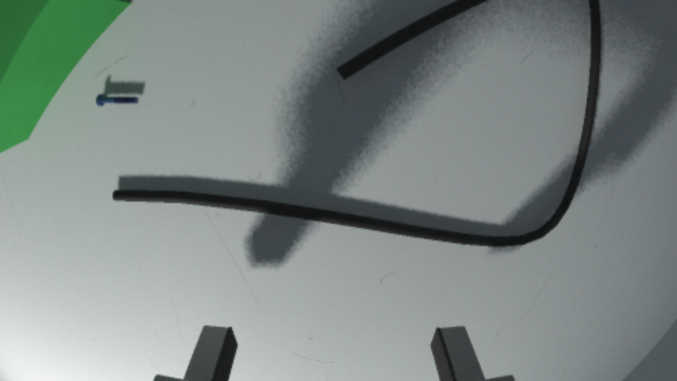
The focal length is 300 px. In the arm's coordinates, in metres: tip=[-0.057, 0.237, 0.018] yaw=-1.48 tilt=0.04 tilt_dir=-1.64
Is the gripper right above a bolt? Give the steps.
Bolt: pixel (124, 100)
Going straight down, the gripper lands at: (332, 302)
Gap right in the picture ~ -0.087 m
Gap up in the picture ~ 0.110 m
Picture right, in the arm's axes = (cos(yaw), sin(yaw)) = (cos(-1.48), sin(-1.48)) = (0.091, -0.996)
Picture up, in the arm's axes = (-sin(yaw), cos(yaw)) = (0.996, 0.091)
Move = gap right * picture right + gap up * picture up = -0.087 * (0.091, -0.996) + 0.110 * (0.996, 0.091) = (0.102, 0.097) m
Goal = tip + move = (-0.057, 0.237) + (0.102, 0.097) = (0.045, 0.334) m
Length of the move = sqrt(0.102**2 + 0.097**2) = 0.141 m
Lined up (within 0.02 m)? 0.141 >= 0.02, so no
